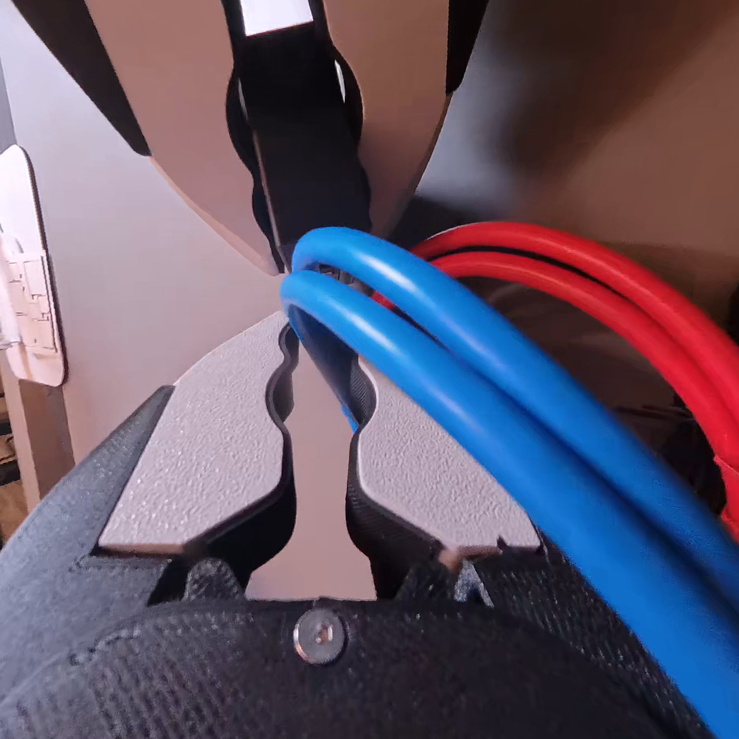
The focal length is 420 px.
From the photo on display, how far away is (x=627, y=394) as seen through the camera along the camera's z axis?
0.463ft

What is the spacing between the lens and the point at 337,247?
0.251ft

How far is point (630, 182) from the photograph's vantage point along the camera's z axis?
128mm

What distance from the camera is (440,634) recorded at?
0.053m

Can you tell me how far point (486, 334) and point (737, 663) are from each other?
3.9cm

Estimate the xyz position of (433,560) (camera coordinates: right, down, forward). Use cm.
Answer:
(0.9, 2.8, 6.7)

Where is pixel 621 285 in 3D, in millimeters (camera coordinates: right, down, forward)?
(48, -17, 88)

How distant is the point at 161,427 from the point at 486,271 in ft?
0.294

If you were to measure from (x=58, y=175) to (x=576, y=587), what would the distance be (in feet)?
1.380

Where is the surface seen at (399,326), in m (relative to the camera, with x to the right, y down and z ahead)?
(0.004, -0.007, 0.064)

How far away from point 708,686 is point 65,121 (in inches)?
16.55

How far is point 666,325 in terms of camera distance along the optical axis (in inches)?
3.29

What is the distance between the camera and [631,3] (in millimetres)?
118

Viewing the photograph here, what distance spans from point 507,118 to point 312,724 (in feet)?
0.524

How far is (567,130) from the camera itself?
0.132 metres

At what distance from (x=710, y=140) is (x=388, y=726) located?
0.148 meters

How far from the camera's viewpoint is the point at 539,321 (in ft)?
0.490

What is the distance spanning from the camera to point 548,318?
0.484ft
